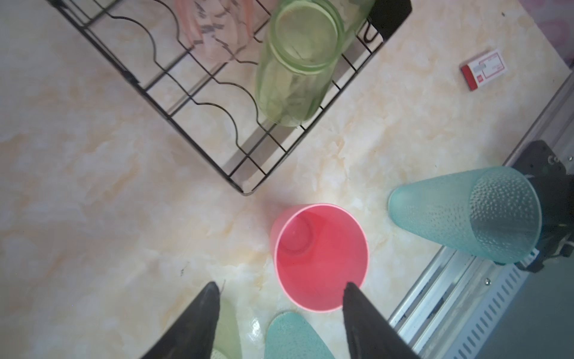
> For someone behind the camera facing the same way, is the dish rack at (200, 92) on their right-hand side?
No
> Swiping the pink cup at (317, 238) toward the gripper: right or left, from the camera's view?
Left
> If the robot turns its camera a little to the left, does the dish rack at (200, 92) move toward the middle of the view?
Yes
